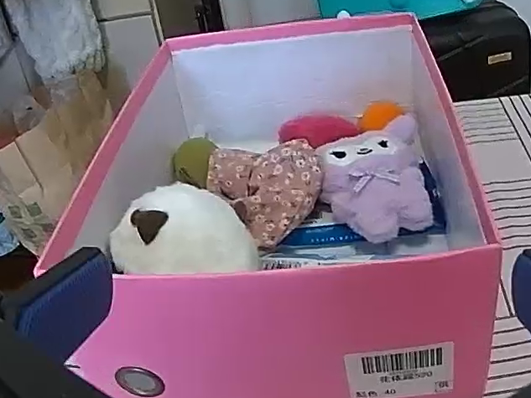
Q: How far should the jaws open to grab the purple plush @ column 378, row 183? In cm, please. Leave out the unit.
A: 6.8
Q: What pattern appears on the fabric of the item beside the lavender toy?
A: The fabric bears a pattern of small flowers.
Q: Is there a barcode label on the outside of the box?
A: Yes, a barcode label is affixed to the outside of the box.
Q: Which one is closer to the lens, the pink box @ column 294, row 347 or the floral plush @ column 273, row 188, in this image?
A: pink box
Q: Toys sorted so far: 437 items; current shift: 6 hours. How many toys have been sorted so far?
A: A total of 437 items have been sorted so far.
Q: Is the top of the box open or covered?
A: The top of the box is open.
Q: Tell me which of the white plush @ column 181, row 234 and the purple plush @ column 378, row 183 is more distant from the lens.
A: purple plush
